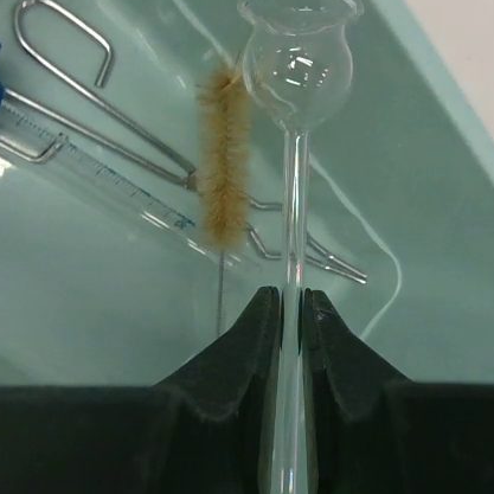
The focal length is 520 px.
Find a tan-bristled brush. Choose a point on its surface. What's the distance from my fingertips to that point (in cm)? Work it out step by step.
Where the fingertips would meet: at (289, 296), depth ≈ 14.9 cm
Tan-bristled brush: at (224, 100), depth ≈ 23.5 cm
Ahead = object depth - fingertip depth = 23.5 - 14.9 = 8.6 cm
Right of the fingertips ≈ -3.1 cm
Down from the fingertips ≈ -7.9 cm
Total distance = √(ahead² + right² + down²) = √(8.6² + (-3.1)² + (-7.9)²) = 12.1 cm
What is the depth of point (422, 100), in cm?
18.3
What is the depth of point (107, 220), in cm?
26.6
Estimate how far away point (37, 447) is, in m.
0.03
